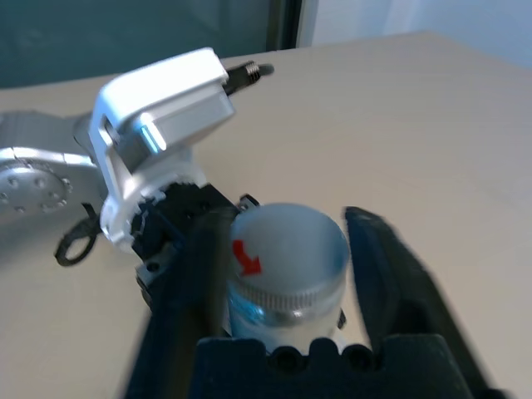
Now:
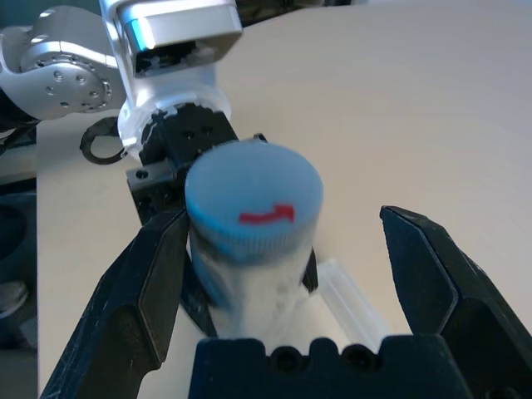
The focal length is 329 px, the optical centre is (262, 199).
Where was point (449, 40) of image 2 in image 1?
[390, 79]
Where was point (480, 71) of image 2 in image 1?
[422, 106]
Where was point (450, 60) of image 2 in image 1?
[395, 98]
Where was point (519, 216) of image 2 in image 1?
[480, 246]
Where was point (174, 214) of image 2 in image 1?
on the gripper
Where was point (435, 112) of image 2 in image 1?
[390, 150]
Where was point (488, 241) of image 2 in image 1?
[458, 275]
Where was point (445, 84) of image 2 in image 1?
[393, 122]
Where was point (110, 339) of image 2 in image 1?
on the gripper
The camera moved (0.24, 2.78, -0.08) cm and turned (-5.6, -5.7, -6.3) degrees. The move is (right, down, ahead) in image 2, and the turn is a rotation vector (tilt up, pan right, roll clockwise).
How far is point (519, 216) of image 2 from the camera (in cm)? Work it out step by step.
Match in image 1: (480, 246)
Lens distortion: small
Without the rotation = (480, 246) rotated by (5.6, 5.7, 6.3) degrees = (522, 243)
Parallax in y = 243 − 216 = 27 px
Pixels from centre = 243 − 199 = 44 px
Depth = (focal length × move down − pixels from centre × move ahead) / parallax = (329 × 2.78 − 44 × (-0.08)) / 27 = (914.62 − (-3.52)) / 27 = 918.14 / 27 = 34.0 cm
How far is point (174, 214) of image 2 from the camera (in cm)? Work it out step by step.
Match in image 1: it moves with the camera, so can't triangulate
Depth ≈ 11.3 cm
